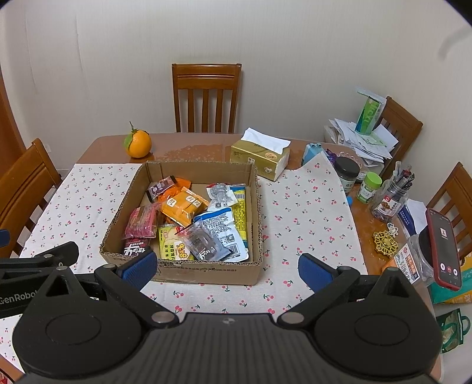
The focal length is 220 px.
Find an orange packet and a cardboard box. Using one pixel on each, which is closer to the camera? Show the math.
Orange packet: at (185, 204), depth ~ 40.7 cm
Cardboard box: at (202, 174), depth ~ 49.6 cm
Compare the depths: 40.7 < 49.6
Answer: orange packet
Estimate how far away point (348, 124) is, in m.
1.122
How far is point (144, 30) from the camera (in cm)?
89.2
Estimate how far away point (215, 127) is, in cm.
127.6
